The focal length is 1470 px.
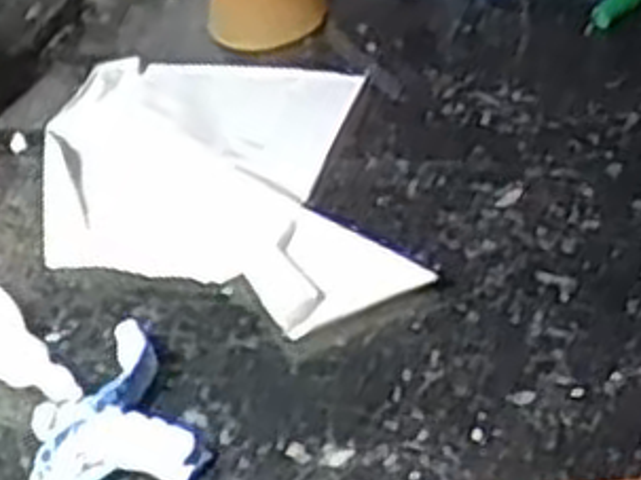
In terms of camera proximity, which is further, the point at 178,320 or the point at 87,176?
the point at 87,176

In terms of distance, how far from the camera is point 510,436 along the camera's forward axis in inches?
17.19

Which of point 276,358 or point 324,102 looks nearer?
point 276,358

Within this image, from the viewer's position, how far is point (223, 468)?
0.448m

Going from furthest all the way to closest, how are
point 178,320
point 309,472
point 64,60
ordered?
point 64,60 > point 178,320 > point 309,472

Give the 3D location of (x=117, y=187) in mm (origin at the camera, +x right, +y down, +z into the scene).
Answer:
(-77, -20, 565)

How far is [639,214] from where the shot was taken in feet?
1.638

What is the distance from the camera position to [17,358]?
48.6 centimetres

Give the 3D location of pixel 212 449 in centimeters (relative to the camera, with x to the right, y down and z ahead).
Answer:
(-3.3, 6.4, 45.2)

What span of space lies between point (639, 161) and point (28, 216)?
229 millimetres

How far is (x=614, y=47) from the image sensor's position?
576 millimetres

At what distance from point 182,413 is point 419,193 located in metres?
0.122

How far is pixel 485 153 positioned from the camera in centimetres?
54.0

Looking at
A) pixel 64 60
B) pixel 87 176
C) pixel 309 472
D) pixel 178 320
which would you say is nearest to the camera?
pixel 309 472

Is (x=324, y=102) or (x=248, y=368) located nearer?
(x=248, y=368)

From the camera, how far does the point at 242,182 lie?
55.3 centimetres

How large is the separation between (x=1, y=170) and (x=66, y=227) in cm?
5.6

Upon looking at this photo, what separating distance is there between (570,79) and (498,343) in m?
0.143

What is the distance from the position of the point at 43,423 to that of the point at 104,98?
180 mm

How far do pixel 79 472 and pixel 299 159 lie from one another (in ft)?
0.529

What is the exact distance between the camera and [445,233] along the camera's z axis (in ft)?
1.677

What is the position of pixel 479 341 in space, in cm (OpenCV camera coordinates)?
(5.1, 3.2, 46.8)

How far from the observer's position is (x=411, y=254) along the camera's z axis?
50.4 cm
